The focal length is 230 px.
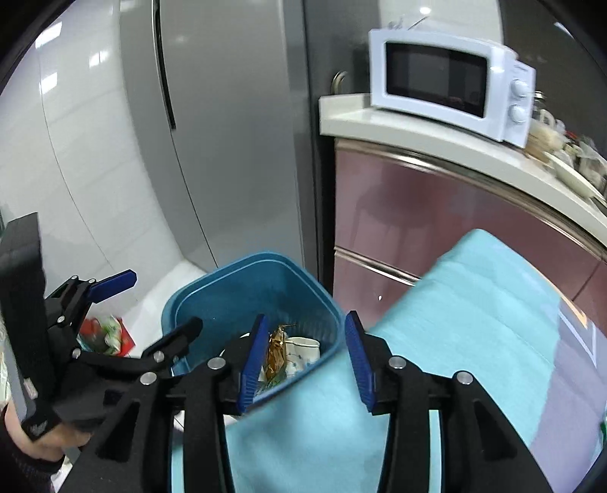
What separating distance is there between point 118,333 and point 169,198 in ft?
2.671

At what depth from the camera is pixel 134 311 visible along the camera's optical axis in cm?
113.8

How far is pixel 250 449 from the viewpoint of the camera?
12.7cm

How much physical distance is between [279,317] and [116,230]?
111.4 cm

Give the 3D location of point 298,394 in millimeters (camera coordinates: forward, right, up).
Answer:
(155, -6, -99)

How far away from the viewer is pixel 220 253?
1020 millimetres

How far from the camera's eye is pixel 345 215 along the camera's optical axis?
0.617 m

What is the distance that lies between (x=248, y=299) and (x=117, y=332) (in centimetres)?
118.7

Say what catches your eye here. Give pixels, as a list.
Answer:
- gold wrapper [276,355]
- cup [302,351]

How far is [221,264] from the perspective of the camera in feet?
3.588

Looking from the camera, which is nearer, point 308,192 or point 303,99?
point 303,99

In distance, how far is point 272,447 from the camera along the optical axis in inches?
5.07

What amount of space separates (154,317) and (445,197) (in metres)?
1.435

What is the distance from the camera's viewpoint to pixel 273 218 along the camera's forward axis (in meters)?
0.664

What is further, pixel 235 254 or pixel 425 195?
pixel 235 254

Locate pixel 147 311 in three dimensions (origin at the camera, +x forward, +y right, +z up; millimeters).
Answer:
(1138, -960, -289)

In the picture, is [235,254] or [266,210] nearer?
[266,210]

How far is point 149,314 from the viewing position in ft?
3.676
